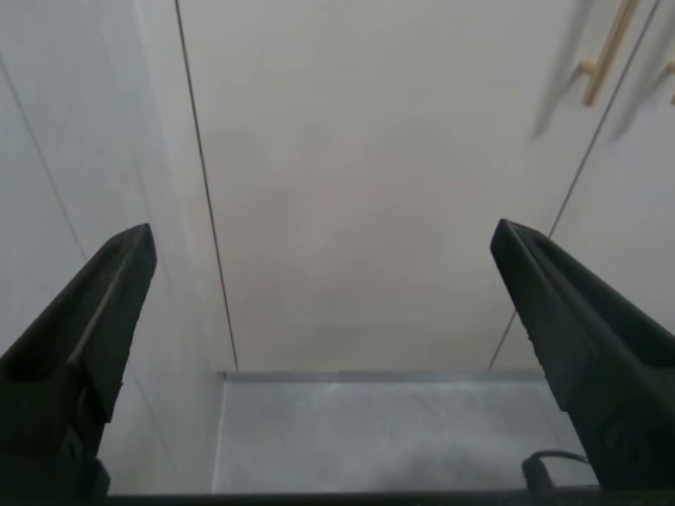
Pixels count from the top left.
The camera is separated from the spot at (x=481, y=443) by 787mm.
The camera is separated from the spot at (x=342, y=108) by 447mm.
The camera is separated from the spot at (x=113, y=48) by 327mm.
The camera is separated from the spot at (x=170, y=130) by 443mm.
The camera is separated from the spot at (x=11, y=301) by 213mm.
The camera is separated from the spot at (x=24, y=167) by 224mm.
